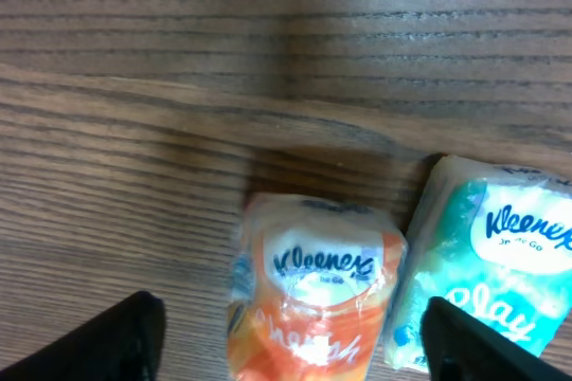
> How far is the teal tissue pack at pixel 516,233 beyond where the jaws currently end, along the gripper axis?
1.2 centimeters.
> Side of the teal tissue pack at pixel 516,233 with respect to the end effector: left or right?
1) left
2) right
2
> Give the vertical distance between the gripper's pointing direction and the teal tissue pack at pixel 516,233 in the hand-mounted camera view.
Up 1.8 centimeters.
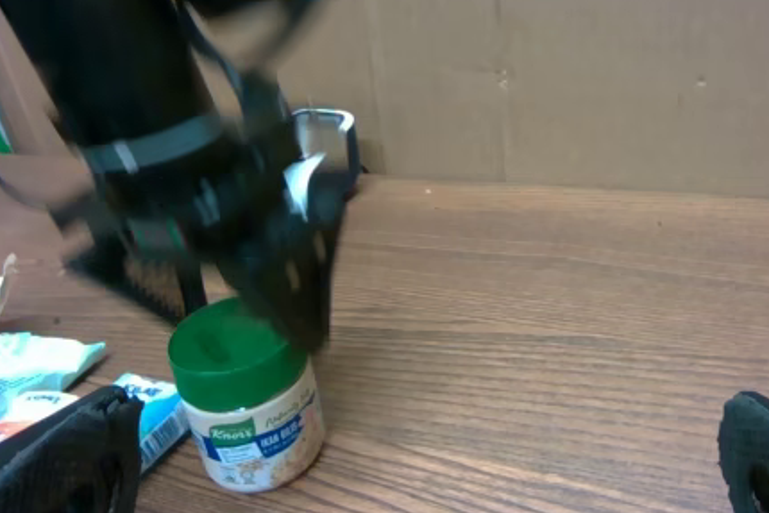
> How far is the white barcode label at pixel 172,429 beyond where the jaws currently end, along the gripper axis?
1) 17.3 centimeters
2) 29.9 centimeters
1
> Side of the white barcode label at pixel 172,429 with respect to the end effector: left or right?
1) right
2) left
2
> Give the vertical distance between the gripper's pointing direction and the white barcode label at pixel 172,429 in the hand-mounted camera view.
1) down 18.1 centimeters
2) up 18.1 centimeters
1
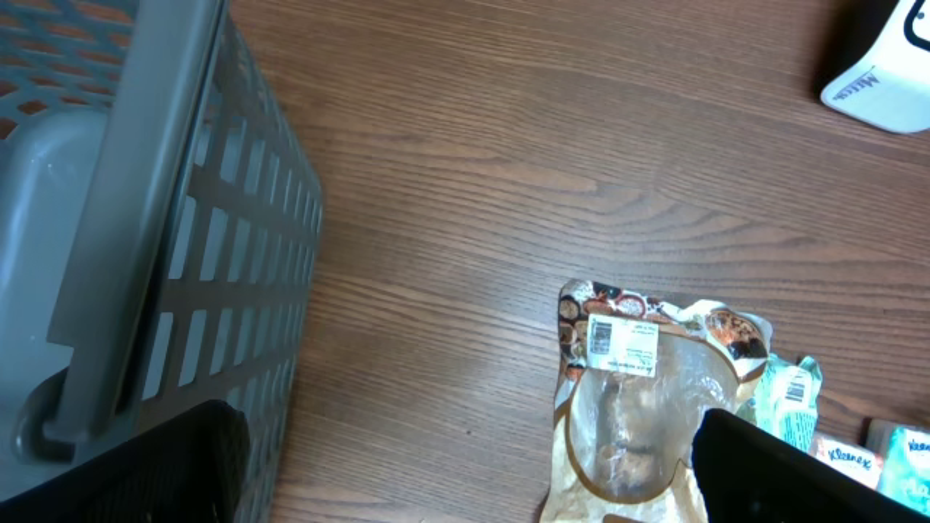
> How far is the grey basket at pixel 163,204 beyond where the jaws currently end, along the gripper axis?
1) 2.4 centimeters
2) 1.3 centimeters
1
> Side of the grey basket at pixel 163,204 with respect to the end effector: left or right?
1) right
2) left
2
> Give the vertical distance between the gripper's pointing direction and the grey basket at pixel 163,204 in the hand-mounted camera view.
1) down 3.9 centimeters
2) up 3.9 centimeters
2
